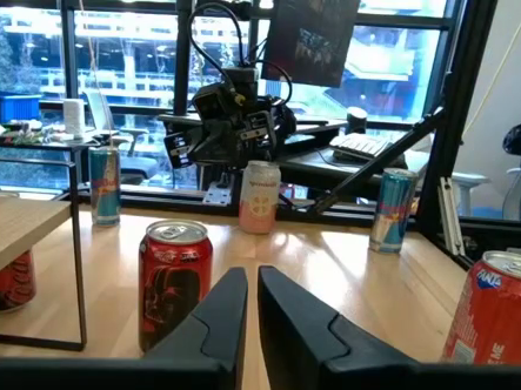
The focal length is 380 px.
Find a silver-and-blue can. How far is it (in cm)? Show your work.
Pixel: (400, 180)
Opposite edges: (384, 251), (401, 170)
Size in pixels = sqrt((401 - 384)^2 + (251 - 170)^2) = 83 px
Actual size: about 13.7 cm
Depth = focal length * actual size / size in pixels = 380 * 13.7 / 83 = 62.7 cm
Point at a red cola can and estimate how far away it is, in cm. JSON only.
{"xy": [5, 293], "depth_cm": 39.8}
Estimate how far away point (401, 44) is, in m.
3.29
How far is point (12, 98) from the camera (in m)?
2.37
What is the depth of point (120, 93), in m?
3.34
